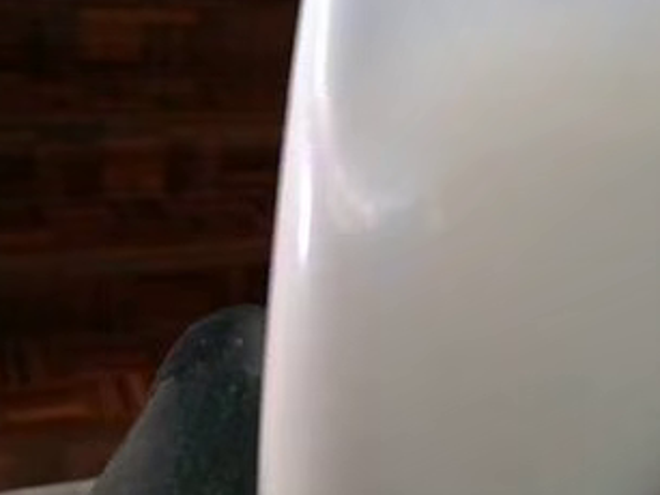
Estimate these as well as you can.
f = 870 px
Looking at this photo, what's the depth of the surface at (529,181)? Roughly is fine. 2 in.
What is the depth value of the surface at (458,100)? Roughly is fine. 2 in.
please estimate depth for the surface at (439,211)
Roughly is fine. 2 in.
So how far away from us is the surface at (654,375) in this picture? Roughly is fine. 2 in.
